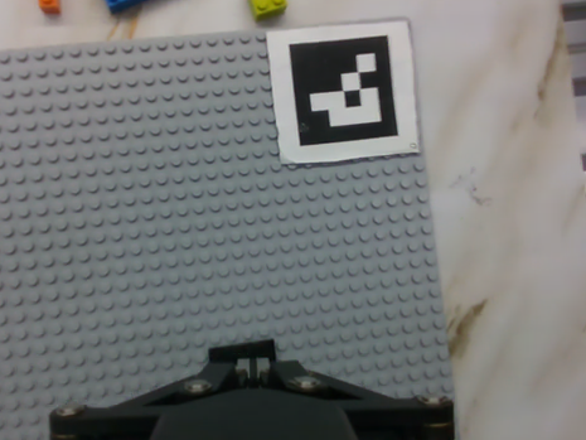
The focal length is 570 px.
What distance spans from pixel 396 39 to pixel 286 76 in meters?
0.06

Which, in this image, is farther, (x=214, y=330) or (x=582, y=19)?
(x=582, y=19)

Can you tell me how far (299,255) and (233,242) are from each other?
0.03 meters

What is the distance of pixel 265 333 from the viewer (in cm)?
27.7

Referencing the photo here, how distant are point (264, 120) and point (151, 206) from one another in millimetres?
69

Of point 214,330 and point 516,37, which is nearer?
point 214,330

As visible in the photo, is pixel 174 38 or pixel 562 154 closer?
pixel 174 38

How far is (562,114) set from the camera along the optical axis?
1.006ft

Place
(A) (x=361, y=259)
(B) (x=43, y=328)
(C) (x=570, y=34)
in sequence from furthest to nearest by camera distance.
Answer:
(C) (x=570, y=34)
(A) (x=361, y=259)
(B) (x=43, y=328)

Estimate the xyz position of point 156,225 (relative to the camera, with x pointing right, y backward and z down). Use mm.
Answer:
(-65, -270, 2)

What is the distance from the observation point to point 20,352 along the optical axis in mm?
258

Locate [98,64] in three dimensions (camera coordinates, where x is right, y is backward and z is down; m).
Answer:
(-0.091, -0.263, -0.073)

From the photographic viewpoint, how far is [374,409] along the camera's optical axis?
12.3 cm

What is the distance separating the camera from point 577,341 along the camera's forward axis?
0.31 m

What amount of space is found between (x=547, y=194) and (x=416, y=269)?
0.08 m

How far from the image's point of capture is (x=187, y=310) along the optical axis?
272 millimetres

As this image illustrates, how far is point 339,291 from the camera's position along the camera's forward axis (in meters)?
0.28

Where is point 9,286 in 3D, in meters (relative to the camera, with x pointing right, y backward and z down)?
(-0.131, -0.257, 0.031)

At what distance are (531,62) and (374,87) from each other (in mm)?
86

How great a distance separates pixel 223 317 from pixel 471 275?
0.13m

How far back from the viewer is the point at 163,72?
26.9 centimetres

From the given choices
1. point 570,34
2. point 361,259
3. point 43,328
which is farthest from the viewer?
point 570,34

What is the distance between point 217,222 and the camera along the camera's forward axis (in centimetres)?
27.3
